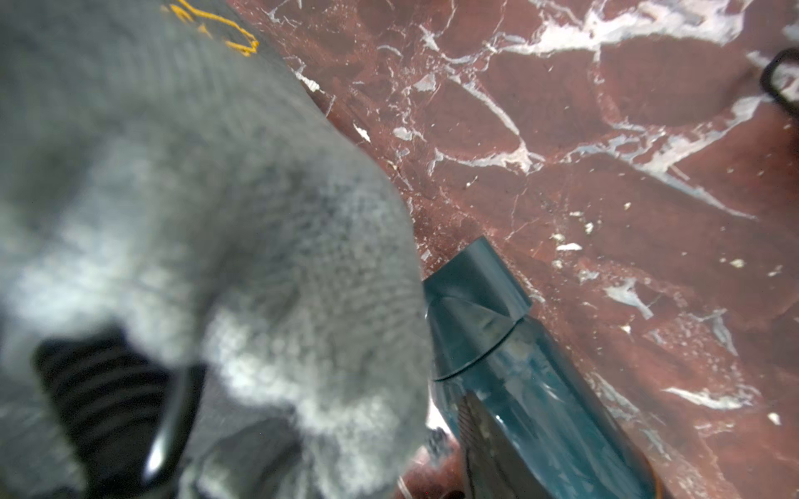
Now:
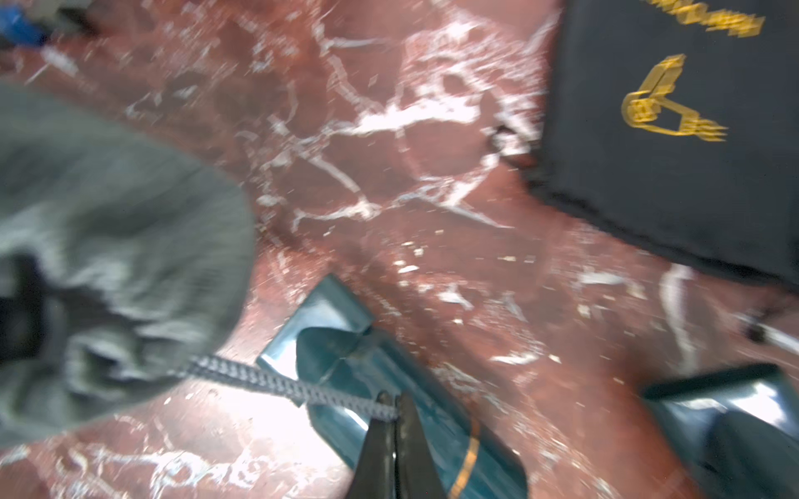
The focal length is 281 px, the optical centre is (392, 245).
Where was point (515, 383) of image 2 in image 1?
[695, 428]
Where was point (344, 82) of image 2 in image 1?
out of view
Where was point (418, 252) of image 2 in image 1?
[589, 228]
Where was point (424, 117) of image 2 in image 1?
[643, 31]
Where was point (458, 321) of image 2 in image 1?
[627, 329]
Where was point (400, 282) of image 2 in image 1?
[554, 261]
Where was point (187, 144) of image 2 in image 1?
[325, 57]
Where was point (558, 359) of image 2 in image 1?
[778, 421]
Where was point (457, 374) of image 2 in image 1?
[608, 392]
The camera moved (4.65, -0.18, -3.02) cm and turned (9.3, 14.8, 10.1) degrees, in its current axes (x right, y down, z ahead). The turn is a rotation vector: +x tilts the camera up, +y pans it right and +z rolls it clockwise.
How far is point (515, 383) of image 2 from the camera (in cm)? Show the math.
Same point in image 1: (695, 428)
Lens distortion: small, but non-square pixels can throw off triangulation
Depth by eye: about 20.5 cm
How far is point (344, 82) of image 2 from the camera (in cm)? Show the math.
Same point in image 1: out of view, so can't triangulate
Depth by eye: about 22.6 cm
